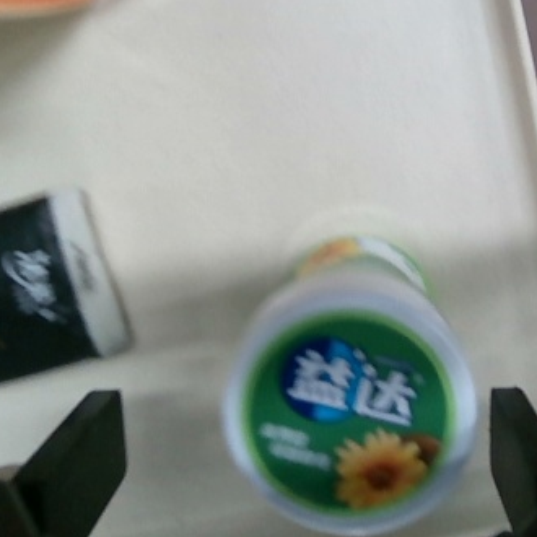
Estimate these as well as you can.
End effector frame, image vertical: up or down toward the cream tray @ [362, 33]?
up

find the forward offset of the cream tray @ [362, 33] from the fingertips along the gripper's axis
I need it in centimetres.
6.5

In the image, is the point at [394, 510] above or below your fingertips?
below

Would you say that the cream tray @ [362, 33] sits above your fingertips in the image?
yes

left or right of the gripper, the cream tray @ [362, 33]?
right

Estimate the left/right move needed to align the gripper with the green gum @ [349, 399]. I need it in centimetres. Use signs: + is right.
0.9

